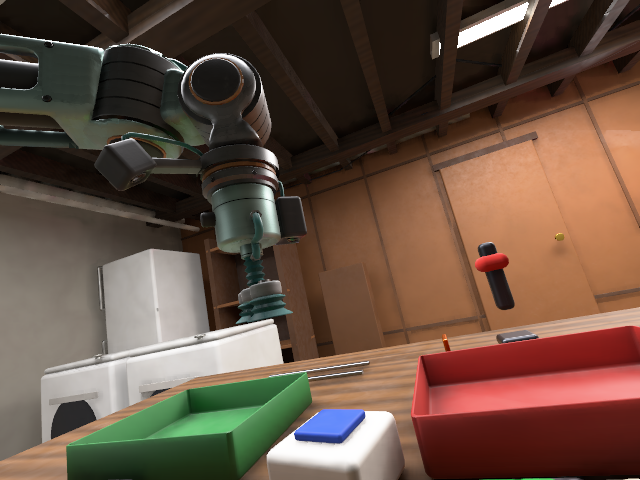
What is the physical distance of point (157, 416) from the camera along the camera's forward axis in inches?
20.68

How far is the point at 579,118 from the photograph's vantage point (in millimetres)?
2889

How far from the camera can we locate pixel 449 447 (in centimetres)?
24.5

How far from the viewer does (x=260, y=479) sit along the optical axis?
0.307 m

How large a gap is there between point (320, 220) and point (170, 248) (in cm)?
219.3

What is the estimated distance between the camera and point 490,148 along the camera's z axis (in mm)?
3085

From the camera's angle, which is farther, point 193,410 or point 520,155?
point 520,155

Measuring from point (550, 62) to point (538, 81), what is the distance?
150mm

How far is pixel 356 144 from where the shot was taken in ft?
9.945

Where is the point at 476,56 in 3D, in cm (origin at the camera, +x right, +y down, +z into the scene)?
(133.0, -156.0, 252.8)

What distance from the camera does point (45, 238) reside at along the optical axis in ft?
9.222

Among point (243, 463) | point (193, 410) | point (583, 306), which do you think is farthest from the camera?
point (583, 306)

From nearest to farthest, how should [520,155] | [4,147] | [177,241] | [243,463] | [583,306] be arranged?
[243,463]
[4,147]
[583,306]
[520,155]
[177,241]

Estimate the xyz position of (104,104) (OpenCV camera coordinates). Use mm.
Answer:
(-168, -106, 233)

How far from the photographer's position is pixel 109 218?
11.347 ft

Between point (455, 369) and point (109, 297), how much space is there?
349.5cm

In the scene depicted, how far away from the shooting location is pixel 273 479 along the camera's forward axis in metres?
0.244

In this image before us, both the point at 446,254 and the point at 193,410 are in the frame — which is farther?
the point at 446,254

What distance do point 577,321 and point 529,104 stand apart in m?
3.266

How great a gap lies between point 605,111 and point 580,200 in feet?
2.900

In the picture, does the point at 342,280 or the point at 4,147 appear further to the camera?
the point at 342,280

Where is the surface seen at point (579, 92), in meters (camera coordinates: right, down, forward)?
(2.530, -1.438, 2.900)

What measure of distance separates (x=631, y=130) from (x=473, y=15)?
6.683 ft
